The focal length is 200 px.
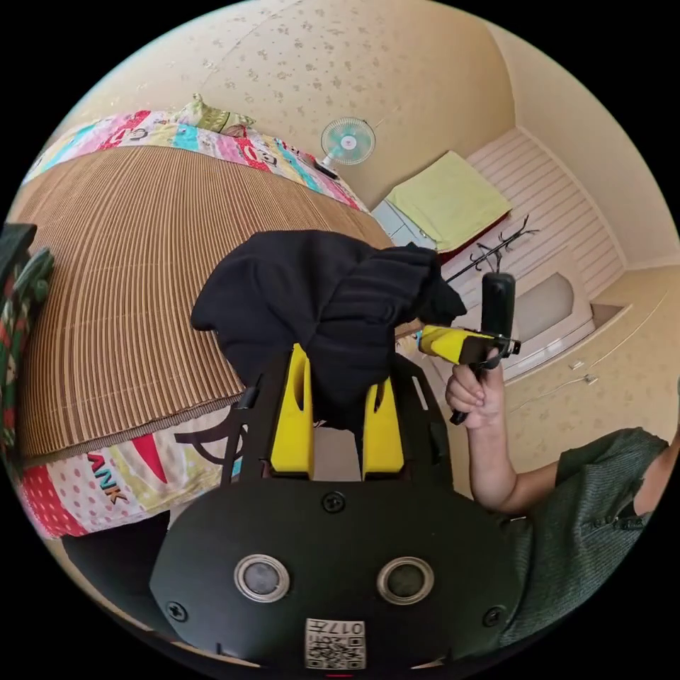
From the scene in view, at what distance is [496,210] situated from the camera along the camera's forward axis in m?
1.484

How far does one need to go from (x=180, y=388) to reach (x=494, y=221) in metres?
2.711

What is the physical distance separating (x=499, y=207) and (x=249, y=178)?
2424 millimetres

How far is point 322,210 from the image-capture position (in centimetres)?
78.1

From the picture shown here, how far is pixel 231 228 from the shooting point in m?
0.395

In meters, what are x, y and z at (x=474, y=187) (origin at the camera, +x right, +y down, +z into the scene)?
(1.485, -1.810, 1.520)

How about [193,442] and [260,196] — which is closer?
[193,442]

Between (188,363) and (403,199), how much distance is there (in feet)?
8.782

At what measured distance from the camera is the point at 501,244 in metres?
1.640

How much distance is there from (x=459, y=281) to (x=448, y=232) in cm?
61.4

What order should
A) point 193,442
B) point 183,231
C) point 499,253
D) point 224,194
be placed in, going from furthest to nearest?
point 499,253
point 224,194
point 183,231
point 193,442

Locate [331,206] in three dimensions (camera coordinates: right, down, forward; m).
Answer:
(-0.060, -0.722, 0.879)

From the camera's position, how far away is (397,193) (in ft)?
6.462

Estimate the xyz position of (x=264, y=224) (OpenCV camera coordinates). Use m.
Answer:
(-0.221, -0.348, 0.479)

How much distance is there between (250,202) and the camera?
483 mm

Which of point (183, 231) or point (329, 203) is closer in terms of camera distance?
point (183, 231)

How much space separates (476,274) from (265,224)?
7.852ft

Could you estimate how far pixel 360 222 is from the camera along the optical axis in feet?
3.346

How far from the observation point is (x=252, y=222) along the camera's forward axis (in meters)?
0.451

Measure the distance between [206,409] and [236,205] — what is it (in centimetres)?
55.5

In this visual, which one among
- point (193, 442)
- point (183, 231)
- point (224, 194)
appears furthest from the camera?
point (224, 194)

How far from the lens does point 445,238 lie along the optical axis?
1.866 m

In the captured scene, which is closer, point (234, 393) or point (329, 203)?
point (234, 393)
